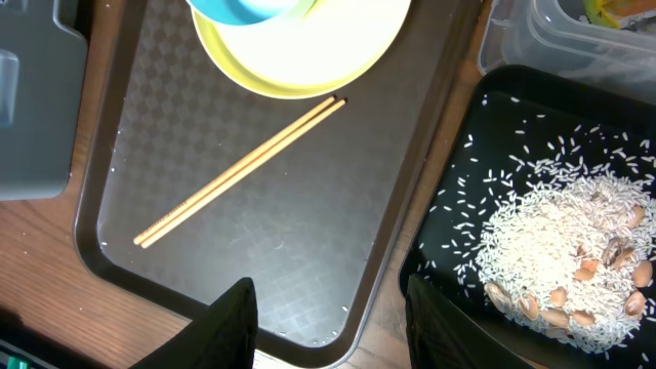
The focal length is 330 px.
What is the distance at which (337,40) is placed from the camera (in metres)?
0.275

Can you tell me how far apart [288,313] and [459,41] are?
0.274 m

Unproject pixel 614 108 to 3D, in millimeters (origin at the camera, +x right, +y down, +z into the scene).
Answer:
(198, -51, 225)

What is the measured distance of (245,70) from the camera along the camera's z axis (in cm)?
29.1

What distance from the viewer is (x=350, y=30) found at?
0.892 feet

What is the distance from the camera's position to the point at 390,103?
0.901 feet

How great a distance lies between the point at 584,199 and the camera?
246 millimetres

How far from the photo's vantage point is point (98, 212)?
1.109ft

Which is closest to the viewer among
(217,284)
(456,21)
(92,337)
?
(456,21)

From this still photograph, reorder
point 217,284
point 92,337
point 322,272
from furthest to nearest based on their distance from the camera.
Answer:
point 92,337
point 217,284
point 322,272

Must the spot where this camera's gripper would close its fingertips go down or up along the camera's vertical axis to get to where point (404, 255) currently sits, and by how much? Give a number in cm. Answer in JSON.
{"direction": "down", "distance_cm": 2.6}

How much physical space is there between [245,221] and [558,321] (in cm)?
27.1

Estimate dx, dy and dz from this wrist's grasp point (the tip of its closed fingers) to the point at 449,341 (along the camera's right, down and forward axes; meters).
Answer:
(0.024, -0.005, -0.032)

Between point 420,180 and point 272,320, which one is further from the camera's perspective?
point 272,320

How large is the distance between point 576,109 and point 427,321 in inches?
9.72

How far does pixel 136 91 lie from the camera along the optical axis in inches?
12.62

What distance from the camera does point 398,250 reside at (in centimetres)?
28.1

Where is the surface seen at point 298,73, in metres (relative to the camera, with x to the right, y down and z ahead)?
(-0.022, -0.093, 0.283)

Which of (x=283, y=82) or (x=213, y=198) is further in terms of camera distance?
(x=213, y=198)

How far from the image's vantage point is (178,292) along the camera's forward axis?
1.080 ft

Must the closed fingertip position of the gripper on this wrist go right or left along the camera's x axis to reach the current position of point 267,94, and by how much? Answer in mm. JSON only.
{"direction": "left", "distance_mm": 48}

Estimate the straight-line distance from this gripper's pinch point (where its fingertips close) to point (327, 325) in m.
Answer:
0.226

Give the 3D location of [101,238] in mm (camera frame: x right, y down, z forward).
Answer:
(-231, 57, 341)

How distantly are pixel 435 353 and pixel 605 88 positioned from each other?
258mm

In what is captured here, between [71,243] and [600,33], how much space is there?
18.52 inches

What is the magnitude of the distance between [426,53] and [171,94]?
23.3 centimetres
